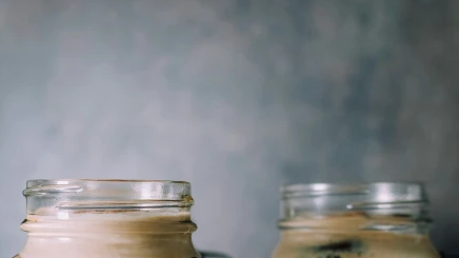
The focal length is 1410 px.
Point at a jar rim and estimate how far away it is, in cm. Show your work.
Location: (107, 193)
Endpoints: (23, 193), (190, 193)
Size in the image = 190 - 23 = 167 px
True size ~ 6.8 cm
Distance = focal length * true size / size in the image = 1410 * 6.8 / 167 = 57.4 cm
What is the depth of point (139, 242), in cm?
57.0
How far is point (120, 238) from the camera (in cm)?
56.9
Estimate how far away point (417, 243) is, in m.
0.640
